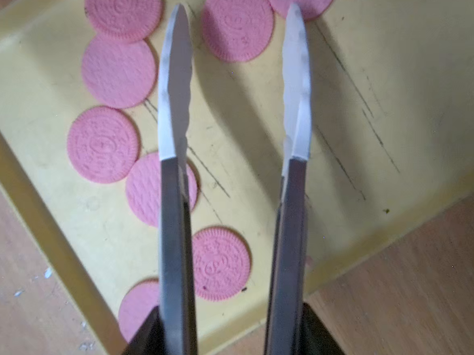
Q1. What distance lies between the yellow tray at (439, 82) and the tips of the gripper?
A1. Around 17.7 cm.

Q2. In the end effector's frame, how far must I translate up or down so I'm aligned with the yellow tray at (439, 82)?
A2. Up by 5.5 cm.

